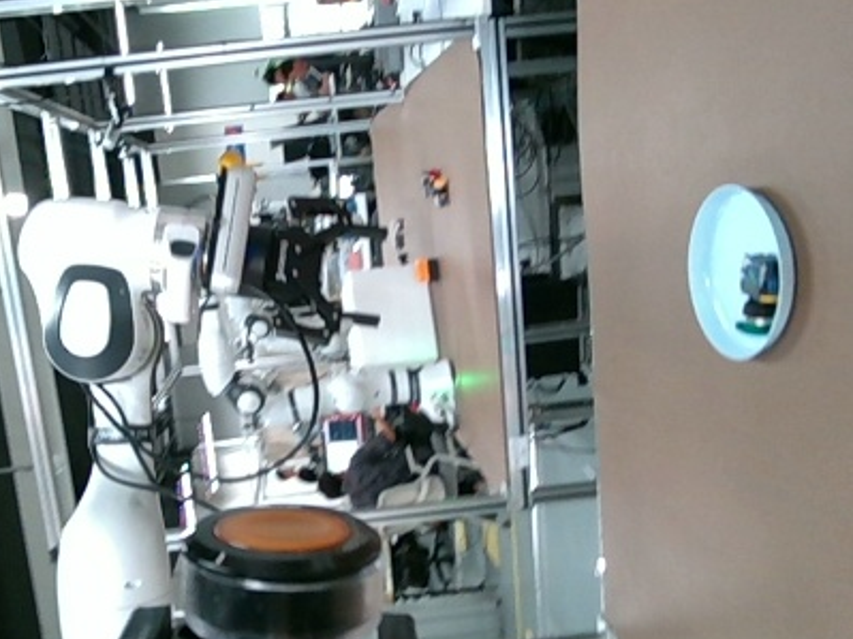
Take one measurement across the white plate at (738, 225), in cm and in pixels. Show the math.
Actual size: about 18.2 cm
Opposite edges: (741, 186), (741, 360)
Apparent size = 360 - 186 = 174 px
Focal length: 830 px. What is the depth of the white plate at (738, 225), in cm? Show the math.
Depth = focal length * actual size / apparent size = 830 * 18.2 / 174 = 86.8 cm
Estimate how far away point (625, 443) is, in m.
1.282
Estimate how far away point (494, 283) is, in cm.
204.7
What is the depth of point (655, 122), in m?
1.055
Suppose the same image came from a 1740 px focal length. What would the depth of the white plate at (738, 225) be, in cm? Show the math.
Depth = focal length * actual size / apparent size = 1740 * 18.2 / 174 = 182.0 cm
